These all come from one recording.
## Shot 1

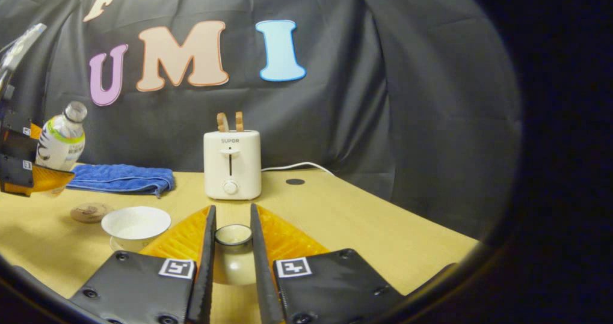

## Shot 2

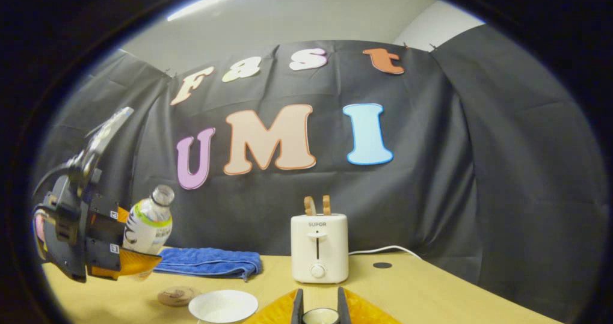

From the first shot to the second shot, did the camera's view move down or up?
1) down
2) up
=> 2
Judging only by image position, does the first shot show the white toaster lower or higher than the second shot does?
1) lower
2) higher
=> 2
